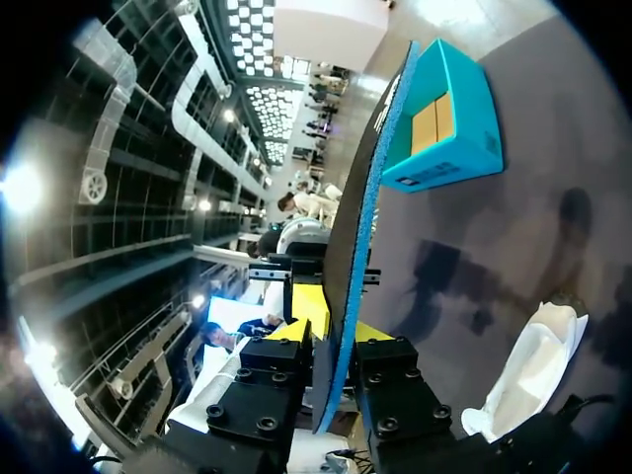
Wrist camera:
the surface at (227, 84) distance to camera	509 centimeters
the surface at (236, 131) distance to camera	645 centimeters
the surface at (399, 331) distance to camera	55 centimeters
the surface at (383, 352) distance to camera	7 centimeters
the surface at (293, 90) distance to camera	585 centimeters
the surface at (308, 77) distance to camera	533 centimeters
